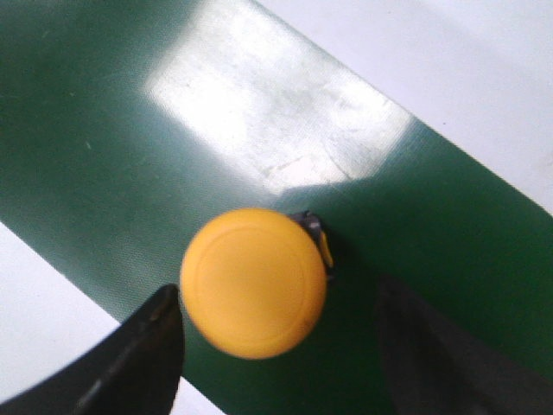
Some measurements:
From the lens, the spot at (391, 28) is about 9.8 inches away.
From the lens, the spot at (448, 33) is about 9.7 inches away.
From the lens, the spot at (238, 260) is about 4.5 inches away.
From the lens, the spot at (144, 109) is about 7.5 inches away.
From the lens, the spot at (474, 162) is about 6.8 inches away.
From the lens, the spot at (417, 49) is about 9.7 inches away.
